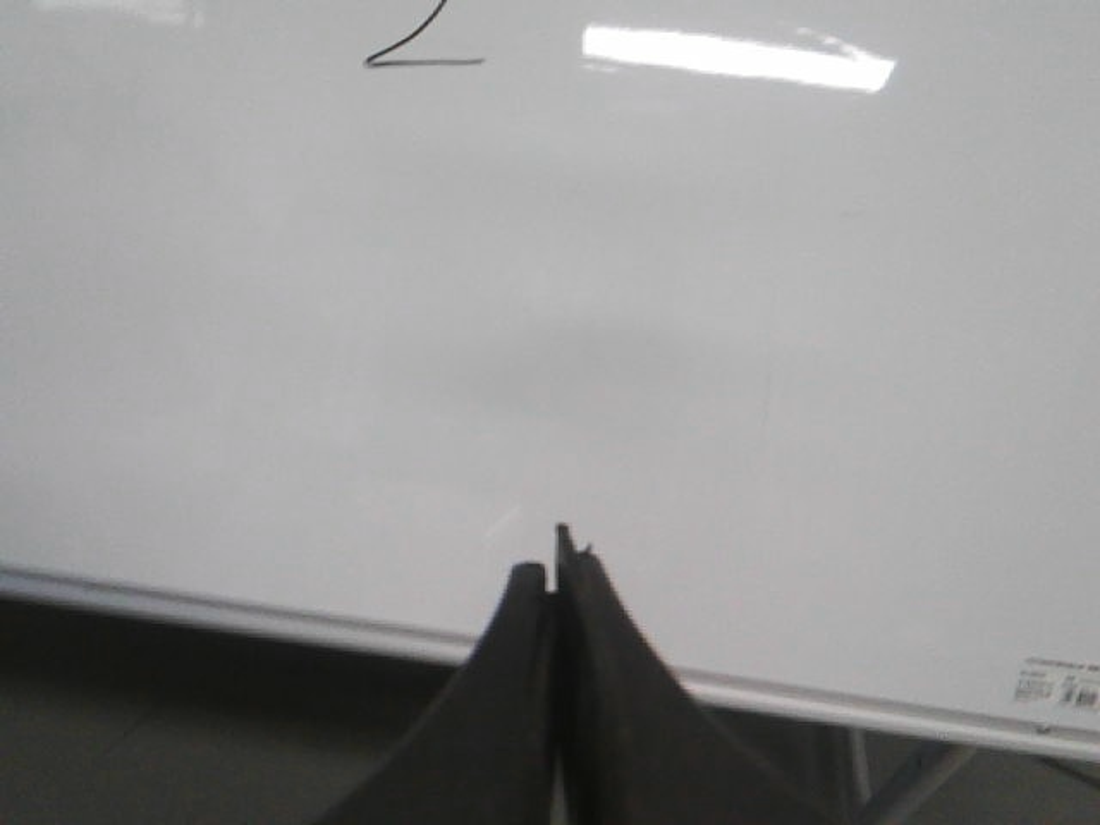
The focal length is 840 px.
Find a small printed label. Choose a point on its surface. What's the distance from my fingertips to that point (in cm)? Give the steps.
Where the fingertips would meet: pixel (561, 622), depth ≈ 11.7 cm
Small printed label: pixel (1056, 683), depth ≈ 44.0 cm
Ahead = object depth - fingertip depth = 44.0 - 11.7 = 32.3 cm
Right of the fingertips ≈ 25.9 cm
Down from the fingertips ≈ 11.8 cm
Straight-line distance = √(ahead² + right² + down²) = √(32.3² + 25.9² + 11.8²) = 43.1 cm
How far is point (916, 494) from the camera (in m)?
0.418
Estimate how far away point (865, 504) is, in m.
0.421
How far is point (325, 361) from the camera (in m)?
0.428
